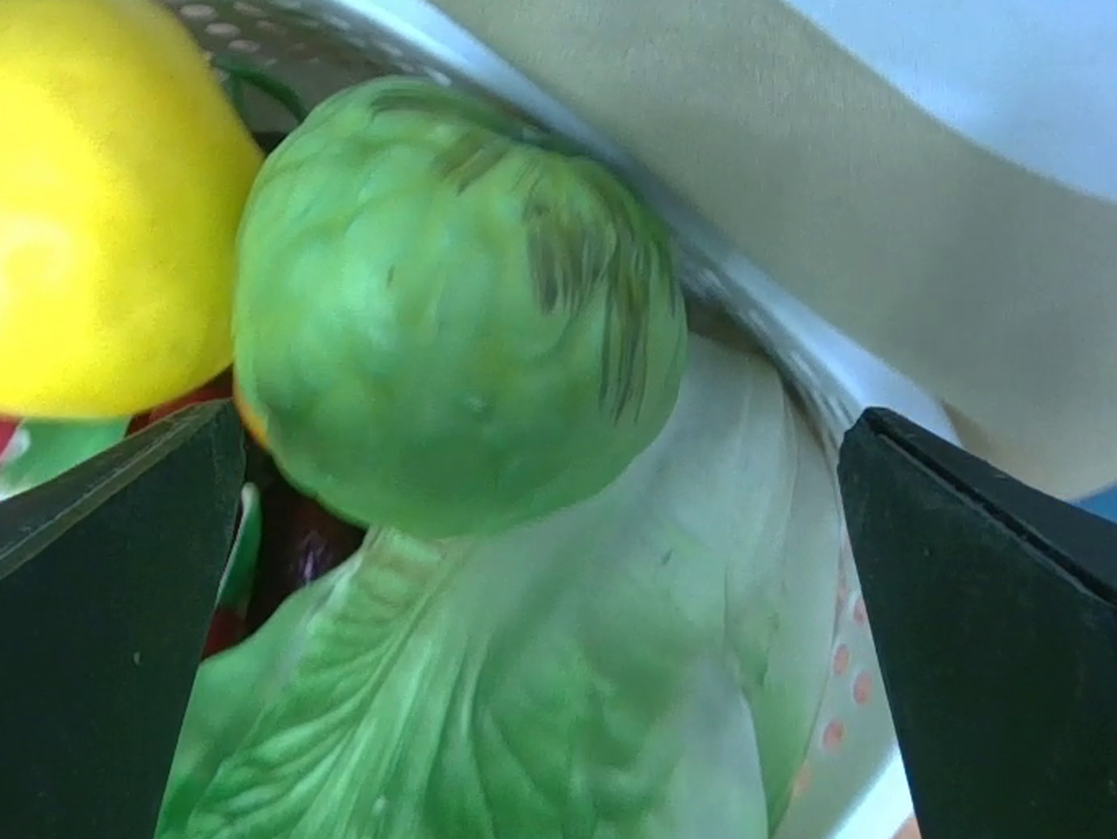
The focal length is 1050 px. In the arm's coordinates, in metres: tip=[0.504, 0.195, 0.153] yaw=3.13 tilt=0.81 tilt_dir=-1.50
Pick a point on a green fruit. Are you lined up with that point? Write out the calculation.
Green fruit: at (460, 300)
Where the gripper would land if it went straight down: (532, 429)
Gap right in the picture ≈ -0.008 m
Gap up in the picture ≈ 0.020 m
Picture right, in the arm's axes = (cos(yaw), sin(yaw)) = (cos(3.13), sin(3.13)) = (-1.000, 0.012)
Picture up, in the arm's axes = (-sin(yaw), cos(yaw)) = (-0.012, -1.000)
Move = gap right * picture right + gap up * picture up = -0.008 * (-1.000, 0.012) + 0.020 * (-0.012, -1.000) = (0.008, -0.020) m
Target = tip + move = (0.504, 0.195) + (0.008, -0.020) = (0.512, 0.175) m
Distance to move = sqrt(0.008^2 + (-0.020)^2) = 0.022 m
Lined up (within 0.02 m)? 0.022 >= 0.02, so no
